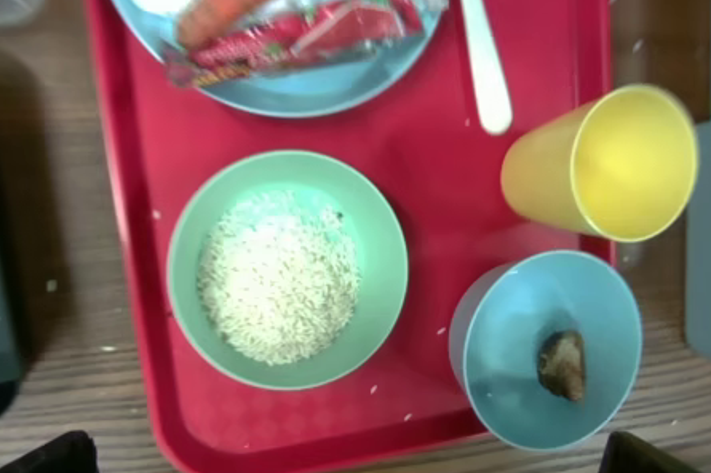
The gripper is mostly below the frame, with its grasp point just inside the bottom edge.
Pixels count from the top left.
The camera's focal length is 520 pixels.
Q1. The bowl near <304, 171> is on the left or the right of the end effector?
A1. Left

Q2. Approach-axis distance from fingertips to the carrot, please.
A2. Approx. 0.212 metres

Q3. What's the left-right and up-down distance between where the gripper is pointing and the carrot?
A3. 0.075 metres left, 0.072 metres up

Q4. In the gripper's frame, where vertically is the bowl near <304, 171> compared with the gripper's line of pointing?
A4. 0.002 metres up

Q5. Given the gripper's current pointing direction, how far ahead of the fingertips is the bowl near <304, 171>?
A5. Approx. 0.193 metres

